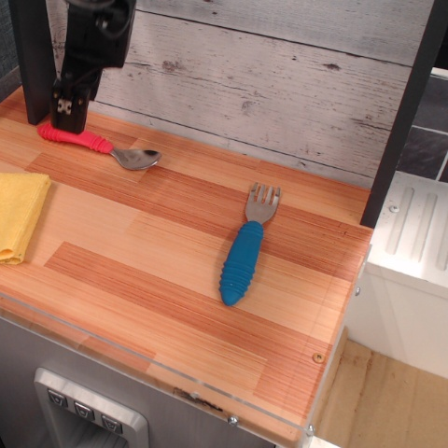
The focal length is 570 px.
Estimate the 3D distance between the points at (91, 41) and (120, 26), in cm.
2.8
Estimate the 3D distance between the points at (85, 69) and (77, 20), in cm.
3.6
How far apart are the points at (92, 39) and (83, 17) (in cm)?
1.9
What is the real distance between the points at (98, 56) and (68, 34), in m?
0.028
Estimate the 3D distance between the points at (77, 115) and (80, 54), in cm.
4.9
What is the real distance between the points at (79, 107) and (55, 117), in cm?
2.6
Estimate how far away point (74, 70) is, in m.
0.428
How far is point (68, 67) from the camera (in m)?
0.429
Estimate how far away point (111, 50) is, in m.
0.436
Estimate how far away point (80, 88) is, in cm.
43.9
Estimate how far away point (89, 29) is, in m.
0.425
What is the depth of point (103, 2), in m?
0.412
